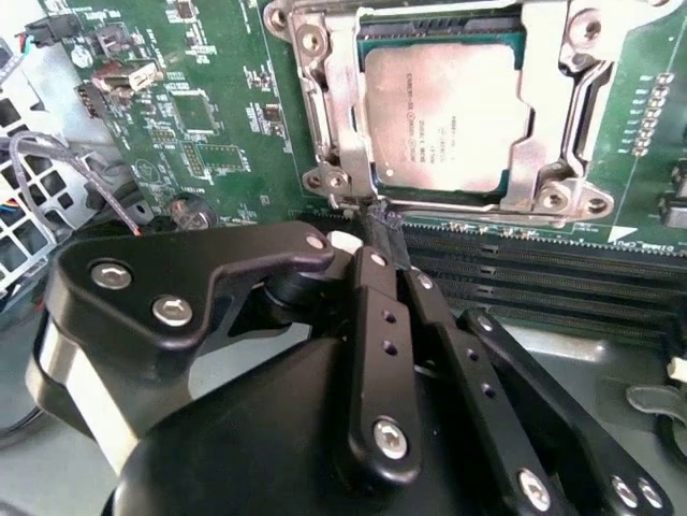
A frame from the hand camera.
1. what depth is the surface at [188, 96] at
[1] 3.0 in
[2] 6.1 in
[2]
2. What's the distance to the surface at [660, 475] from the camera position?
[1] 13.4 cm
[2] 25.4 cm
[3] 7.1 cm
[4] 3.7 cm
[1]
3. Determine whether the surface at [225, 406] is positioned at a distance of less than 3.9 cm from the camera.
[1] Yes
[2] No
[2]
